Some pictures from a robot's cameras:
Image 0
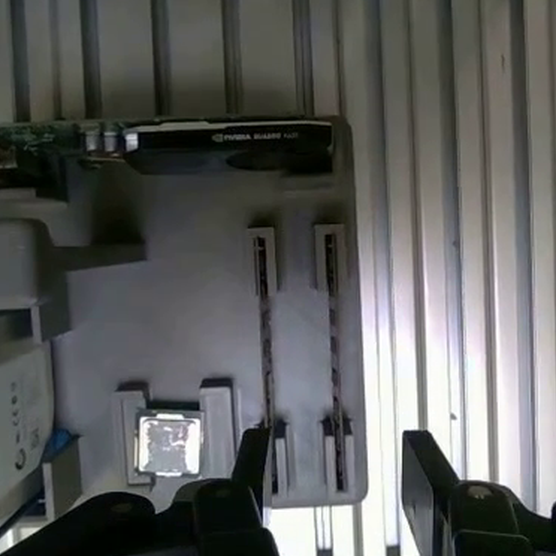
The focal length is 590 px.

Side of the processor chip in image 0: left.
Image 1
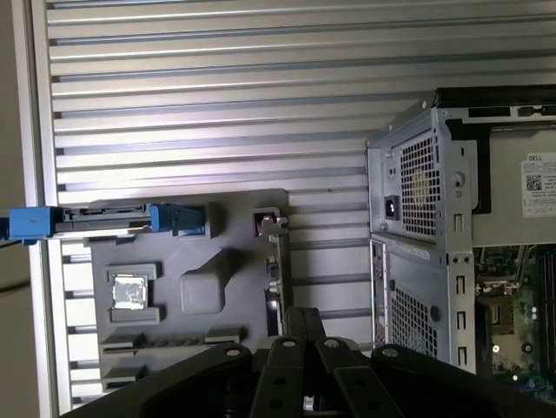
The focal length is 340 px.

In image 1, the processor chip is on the left.
